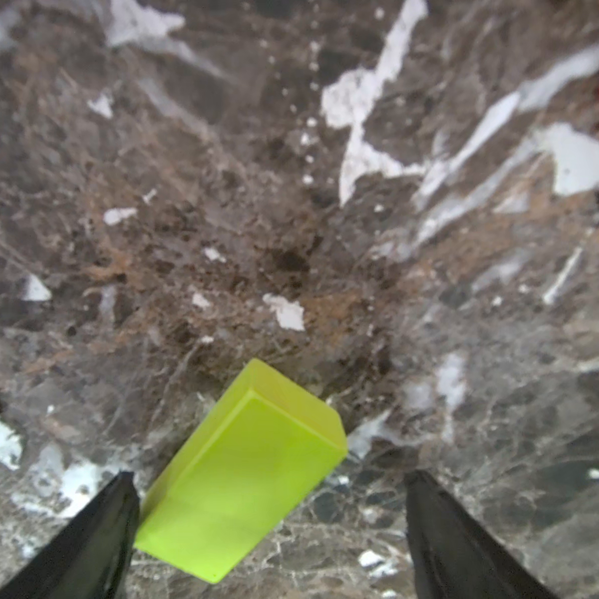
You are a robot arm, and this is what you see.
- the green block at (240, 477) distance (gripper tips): 1.7 cm
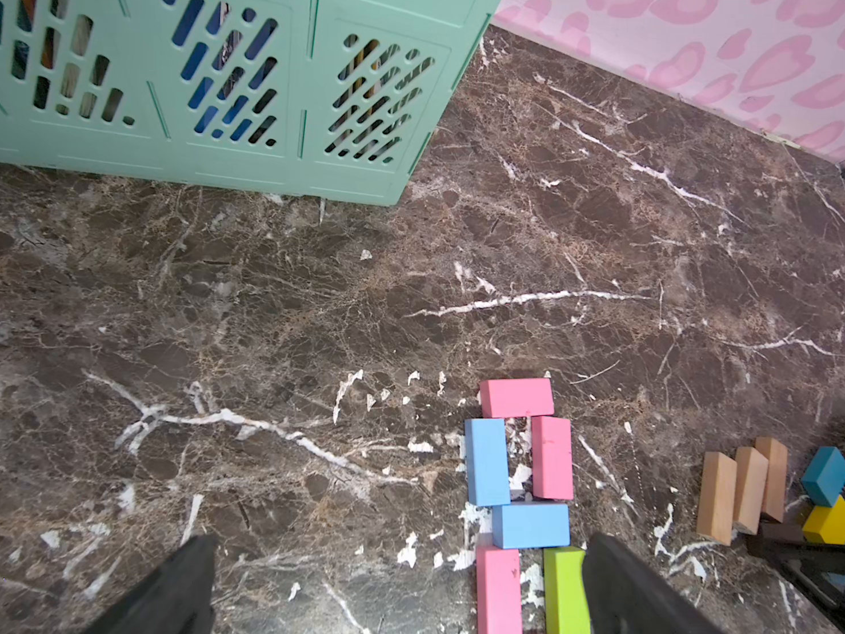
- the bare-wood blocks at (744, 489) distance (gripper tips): 43.7 cm
